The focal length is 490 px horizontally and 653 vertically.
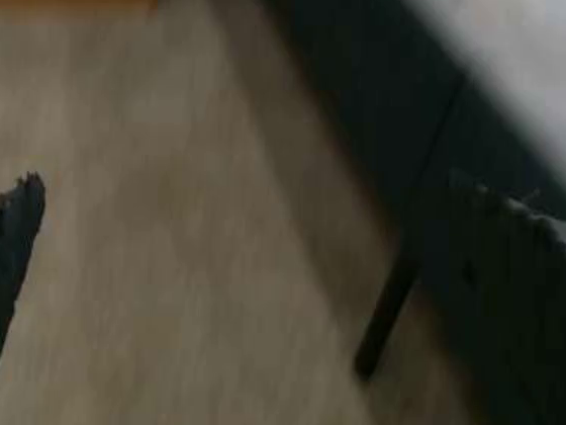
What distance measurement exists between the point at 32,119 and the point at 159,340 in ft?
1.216

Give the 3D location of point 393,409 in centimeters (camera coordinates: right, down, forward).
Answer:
(12.9, 17.7, 61.9)

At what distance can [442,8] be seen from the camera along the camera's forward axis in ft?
1.368

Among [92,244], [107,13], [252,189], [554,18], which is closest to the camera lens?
[554,18]

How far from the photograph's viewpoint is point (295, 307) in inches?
26.03

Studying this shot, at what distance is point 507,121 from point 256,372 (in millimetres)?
349

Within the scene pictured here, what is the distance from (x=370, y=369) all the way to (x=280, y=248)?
17.4 cm

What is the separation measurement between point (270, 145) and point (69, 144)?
327 mm

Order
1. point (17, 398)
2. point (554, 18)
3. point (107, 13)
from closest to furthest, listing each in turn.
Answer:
point (554, 18)
point (17, 398)
point (107, 13)

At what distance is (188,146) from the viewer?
782mm

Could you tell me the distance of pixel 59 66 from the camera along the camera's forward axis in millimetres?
819

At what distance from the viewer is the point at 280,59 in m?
0.978

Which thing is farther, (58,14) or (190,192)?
(58,14)

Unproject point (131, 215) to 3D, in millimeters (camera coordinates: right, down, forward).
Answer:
(-217, 3, 677)

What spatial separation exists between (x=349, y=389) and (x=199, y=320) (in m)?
0.193

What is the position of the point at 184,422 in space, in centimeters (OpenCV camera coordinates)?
(-11.1, 17.5, 53.7)

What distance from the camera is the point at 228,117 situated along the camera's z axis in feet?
2.767

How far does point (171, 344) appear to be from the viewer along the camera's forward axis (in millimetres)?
584

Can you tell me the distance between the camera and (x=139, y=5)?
976 mm

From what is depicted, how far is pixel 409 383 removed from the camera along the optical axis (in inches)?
25.36

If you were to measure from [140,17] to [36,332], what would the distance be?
0.575m

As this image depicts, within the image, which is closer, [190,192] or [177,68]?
[190,192]

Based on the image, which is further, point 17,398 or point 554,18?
point 17,398
